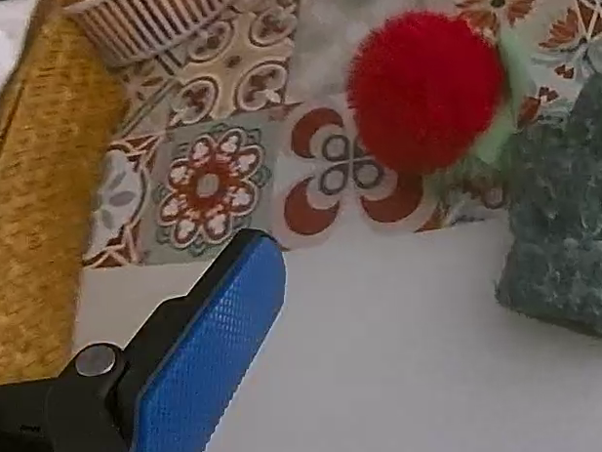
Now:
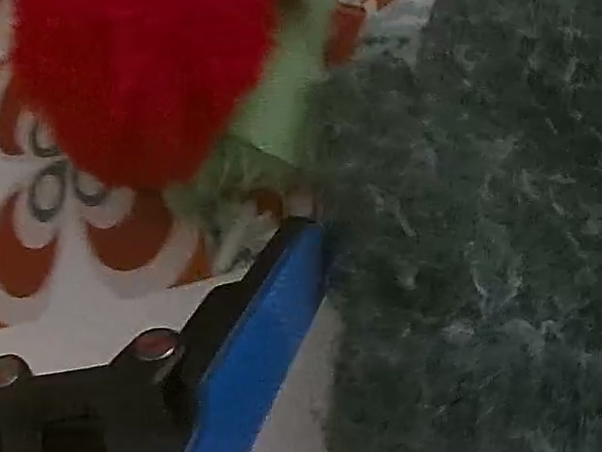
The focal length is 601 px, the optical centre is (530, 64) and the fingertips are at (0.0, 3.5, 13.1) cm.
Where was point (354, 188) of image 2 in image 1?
[530, 175]
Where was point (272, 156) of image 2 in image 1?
[488, 164]
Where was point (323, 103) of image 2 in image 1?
[516, 141]
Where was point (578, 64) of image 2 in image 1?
out of view
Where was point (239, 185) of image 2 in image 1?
[467, 179]
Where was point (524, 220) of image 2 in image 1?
out of view
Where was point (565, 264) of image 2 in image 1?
out of view
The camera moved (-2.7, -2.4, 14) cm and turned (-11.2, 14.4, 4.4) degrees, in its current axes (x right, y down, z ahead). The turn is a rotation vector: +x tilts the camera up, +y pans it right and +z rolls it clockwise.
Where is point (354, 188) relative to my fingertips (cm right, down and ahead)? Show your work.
In image 1: (530, 175)
Lens distortion: small
With the camera's turn undone = (530, 175) rotated by (11.2, -14.4, -4.4) degrees = (381, 63)
Shift in y = 63 - 188 = -125 px
Pixels from centre = 63 - 64 = -1 px
Depth = (focal length × move down - pixels from centre × move ahead) / shift = (601 × (-2.4) - (-1) × 14) / (-125) = (-1442.4 - (-14)) / (-125) = -1428.4 / (-125) = 11.4 cm
Right of the camera ≈ -3.5 cm
Down from the camera ≈ 2.5 cm
Offset = (right, down, depth) - fingertips = (-3.5, 2.5, 11.4) - (0.0, 3.5, 13.1) = (-3.5, -1.0, -1.7) cm
Would closing now pinch that exact spot? maybe
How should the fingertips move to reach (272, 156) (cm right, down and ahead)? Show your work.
In image 1: (488, 164)
Lens distortion: noticeable, but triangulation still works here
With the camera's turn undone = (488, 164) rotated by (11.2, -14.4, -4.4) degrees = (335, 56)
Shift in y = 56 - 156 = -100 px
Pixels from centre = 56 - 64 = -8 px
Depth = (focal length × move down - pixels from centre × move ahead) / shift = (601 × (-2.4) - (-8) × 14) / (-100) = (-1442.4 - (-112)) / (-100) = -1330.4 / (-100) = 13.3 cm
Right of the camera ≈ -6.2 cm
Down from the camera ≈ 2.2 cm
Offset = (right, down, depth) - fingertips = (-6.2, 2.2, 13.3) - (0.0, 3.5, 13.1) = (-6.2, -1.3, 0.2) cm
Would closing now pinch that exact spot? no
